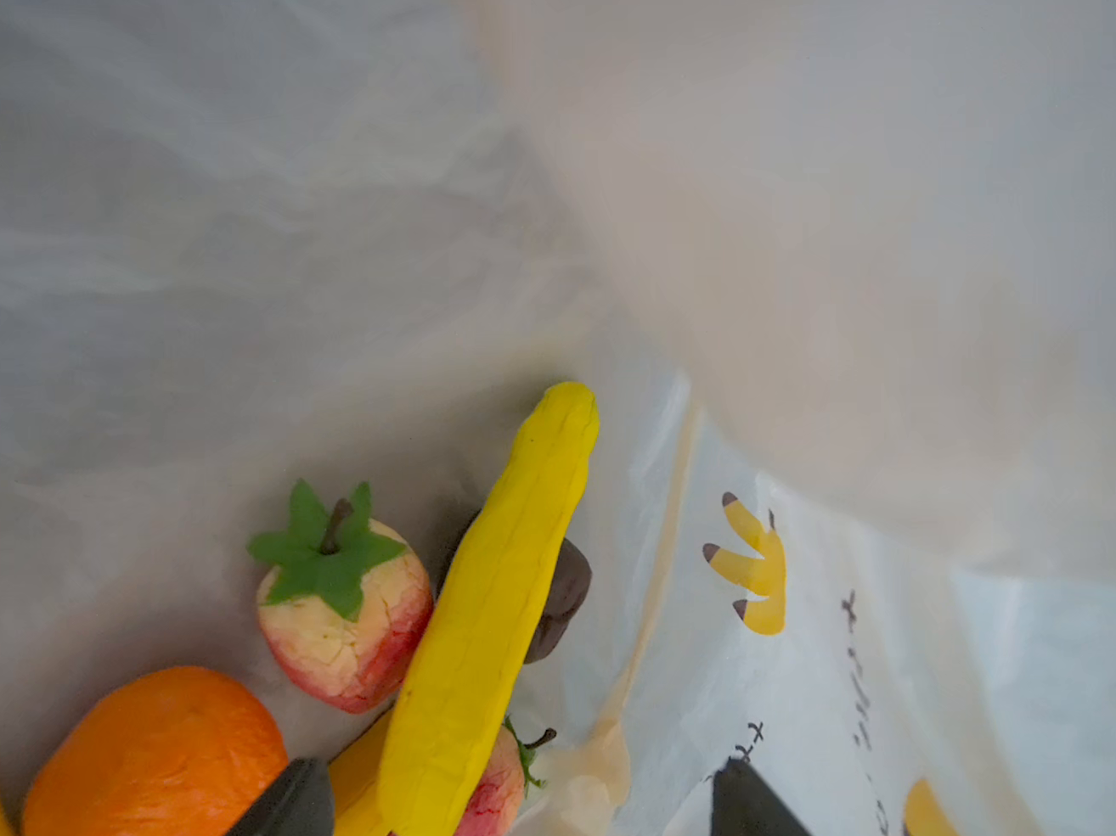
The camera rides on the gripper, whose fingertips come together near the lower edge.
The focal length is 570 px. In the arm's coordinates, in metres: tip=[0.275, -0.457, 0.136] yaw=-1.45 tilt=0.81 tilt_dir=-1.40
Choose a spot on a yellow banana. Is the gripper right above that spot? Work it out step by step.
Yellow banana: pixel (493, 619)
Where the gripper would land: (215, 532)
Offset right in the picture ≈ 0.054 m
Offset up in the picture ≈ -0.028 m
Picture right, in the arm's axes = (cos(yaw), sin(yaw)) = (cos(-1.45), sin(-1.45)) = (0.121, -0.993)
Picture up, in the arm's axes = (-sin(yaw), cos(yaw)) = (0.993, 0.121)
Move = offset right * picture right + offset up * picture up = 0.054 * (0.121, -0.993) + (-0.028) * (0.993, 0.121) = (-0.021, -0.057) m
Goal = tip + move = (0.275, -0.457) + (-0.021, -0.057) = (0.254, -0.514) m
Distance to move = sqrt((-0.021)^2 + (-0.057)^2) = 0.061 m
Lined up (within 0.02 m)? 0.061 >= 0.02, so no
